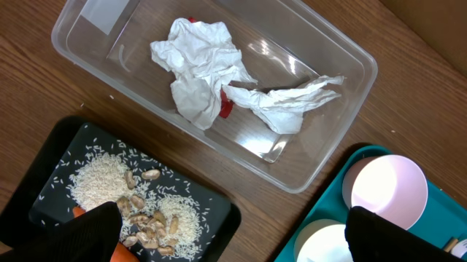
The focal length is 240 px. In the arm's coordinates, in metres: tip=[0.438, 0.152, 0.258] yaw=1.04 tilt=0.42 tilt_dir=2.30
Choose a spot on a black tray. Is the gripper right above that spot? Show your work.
Black tray: at (34, 214)
Spot straight below the gripper: (209, 144)
Gap right in the picture: about -0.246 m
Gap up in the picture: about -0.098 m
Picture right, in the arm's axes = (cos(yaw), sin(yaw)) = (cos(1.04), sin(1.04)) = (0.506, 0.862)
Picture up, in the arm's axes = (-sin(yaw), cos(yaw)) = (-0.862, 0.506)
Move = gap right * picture right + gap up * picture up = -0.246 * (0.506, 0.862) + (-0.098) * (-0.862, 0.506) = (-0.040, -0.262) m
Goal = tip + move = (0.438, 0.152) + (-0.040, -0.262) = (0.398, -0.110) m
Distance to move = sqrt((-0.040)^2 + (-0.262)^2) = 0.265 m
Lined up (within 0.02 m)? 0.265 >= 0.02, so no
